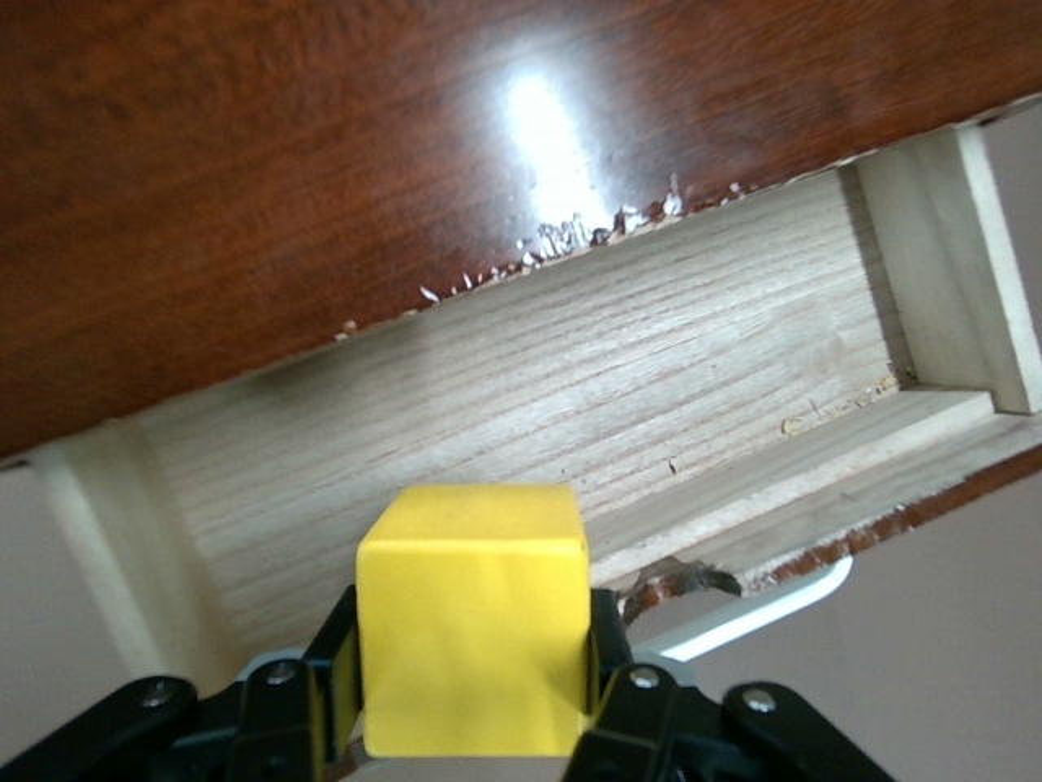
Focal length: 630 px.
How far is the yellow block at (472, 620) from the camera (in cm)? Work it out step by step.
True size ≈ 5.0 cm
Opposite edges: (357, 620), (590, 620)
Size in pixels = 590 − 357 = 233 px
Distance = focal length × true size / size in pixels = 630 × 5.0 / 233 = 13.5 cm
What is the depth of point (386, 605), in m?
0.133
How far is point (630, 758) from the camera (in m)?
0.088
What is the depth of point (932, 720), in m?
0.418
